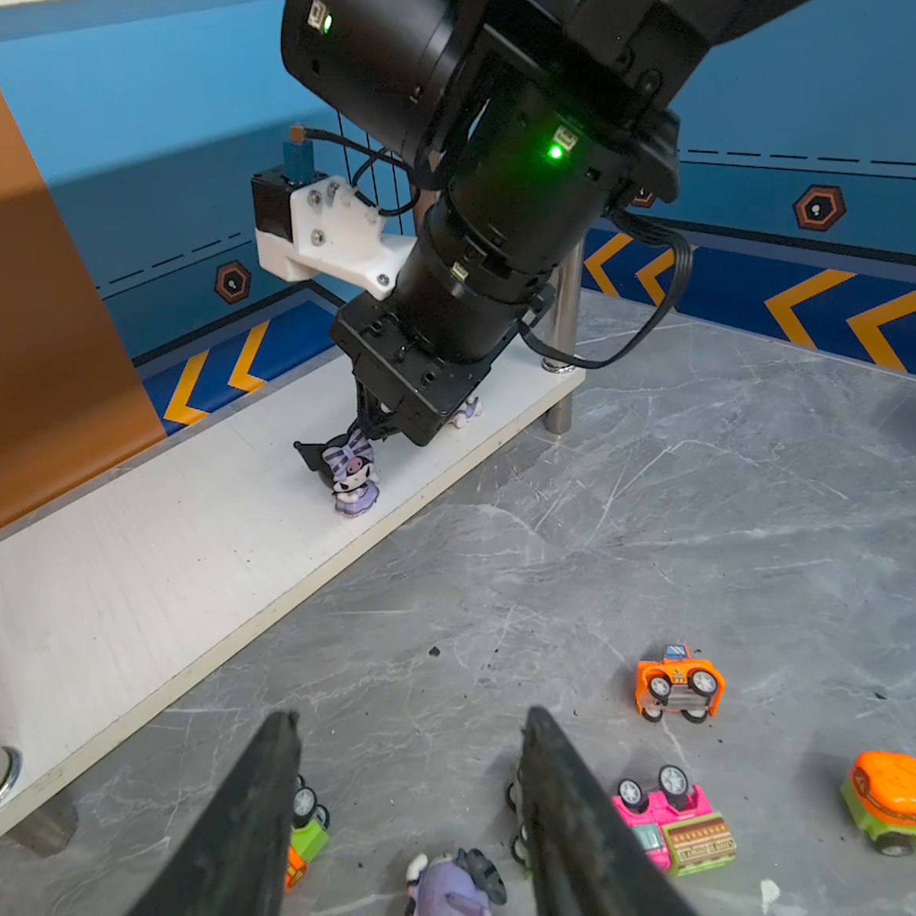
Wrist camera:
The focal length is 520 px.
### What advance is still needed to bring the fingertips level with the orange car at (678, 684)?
13.8 cm

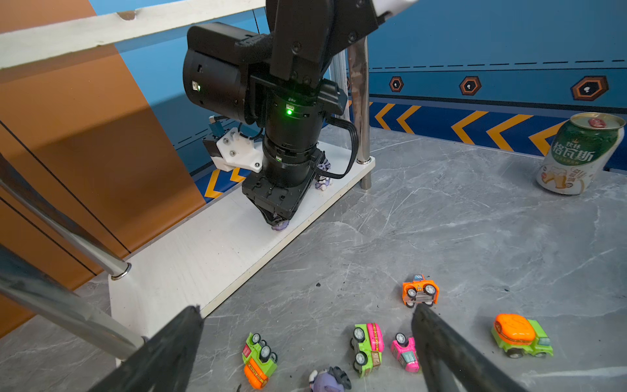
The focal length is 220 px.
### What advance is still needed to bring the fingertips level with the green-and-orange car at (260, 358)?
9.4 cm

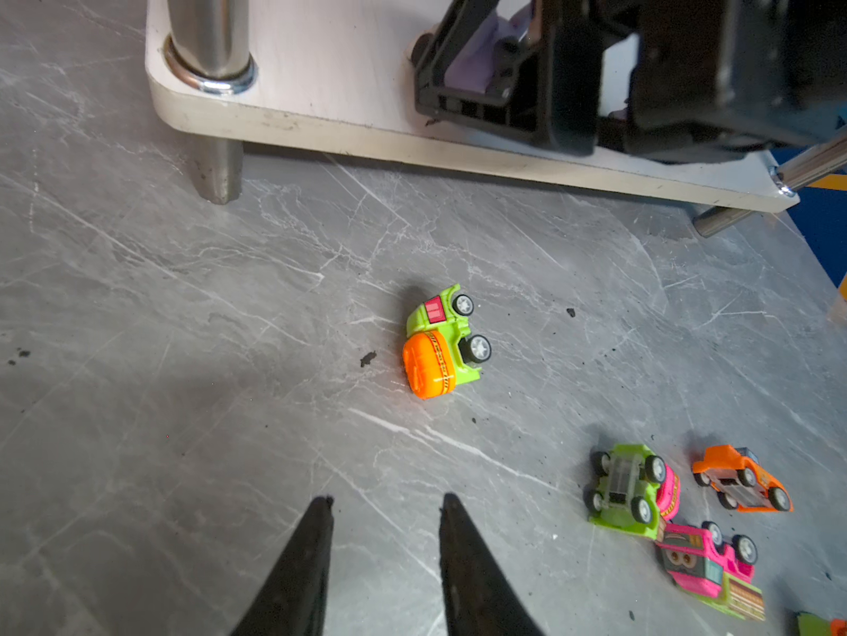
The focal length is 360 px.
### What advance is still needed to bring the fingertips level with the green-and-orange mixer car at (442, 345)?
8.4 cm

